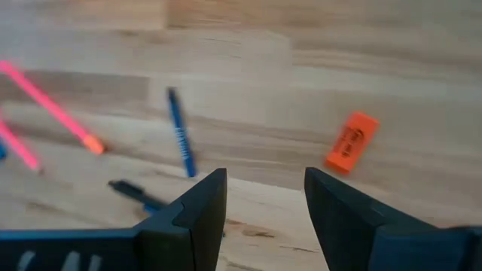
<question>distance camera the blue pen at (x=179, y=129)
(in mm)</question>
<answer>Approximately 235 mm.</answer>
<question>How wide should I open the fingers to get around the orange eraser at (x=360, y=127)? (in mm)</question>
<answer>Approximately 20 mm.</answer>
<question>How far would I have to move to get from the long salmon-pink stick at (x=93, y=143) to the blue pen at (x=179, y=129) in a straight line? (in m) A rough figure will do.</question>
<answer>Approximately 0.11 m.</answer>
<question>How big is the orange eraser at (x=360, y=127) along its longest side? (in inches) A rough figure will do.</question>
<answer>Approximately 2 in.</answer>
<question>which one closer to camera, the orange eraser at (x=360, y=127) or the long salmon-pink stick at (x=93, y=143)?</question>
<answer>The orange eraser.</answer>
